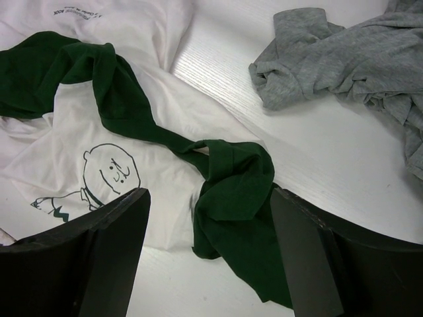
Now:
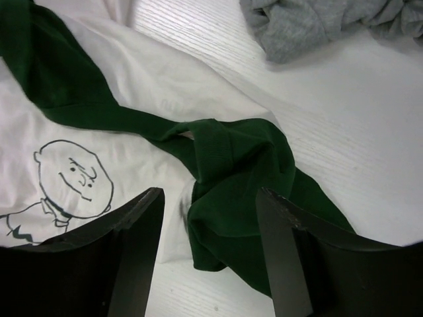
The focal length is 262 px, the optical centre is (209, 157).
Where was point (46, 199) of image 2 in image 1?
[85, 188]
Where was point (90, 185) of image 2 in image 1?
[122, 181]
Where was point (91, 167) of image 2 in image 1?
[127, 167]
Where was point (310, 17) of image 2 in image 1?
[293, 82]
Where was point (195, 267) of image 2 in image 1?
[194, 252]
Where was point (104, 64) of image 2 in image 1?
[150, 96]
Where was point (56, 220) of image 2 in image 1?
[90, 206]
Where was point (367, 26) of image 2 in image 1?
[333, 93]
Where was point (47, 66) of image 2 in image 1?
[116, 91]
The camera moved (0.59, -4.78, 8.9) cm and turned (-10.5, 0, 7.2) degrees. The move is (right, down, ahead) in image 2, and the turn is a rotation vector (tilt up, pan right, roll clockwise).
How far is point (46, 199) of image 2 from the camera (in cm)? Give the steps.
Match in image 1: (85, 188)
Lens distortion: small
With the camera's turn undone = (85, 188) rotated by (10.5, 0, -7.2) degrees = (88, 155)
Parallax in y = 155 - 199 = -44 px
Pixels from centre = 155 - 157 = -2 px
Depth = (focal length * move down - pixels from centre * move ahead) / parallax = (262 * (-4.78) - (-2) * 8.9) / (-44) = (-1252.36 - (-17.8)) / (-44) = -1234.56 / (-44) = 28.1 cm
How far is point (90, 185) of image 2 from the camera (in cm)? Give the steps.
Match in image 1: (122, 181)
Lens distortion: small
With the camera's turn undone = (122, 181) rotated by (10.5, 0, -7.2) degrees = (123, 144)
Parallax in y = 144 - 185 = -41 px
Pixels from centre = 144 - 157 = -13 px
Depth = (focal length * move down - pixels from centre * move ahead) / parallax = (262 * (-4.78) - (-13) * 8.9) / (-41) = (-1252.36 - (-115.7)) / (-41) = -1136.66 / (-41) = 27.7 cm
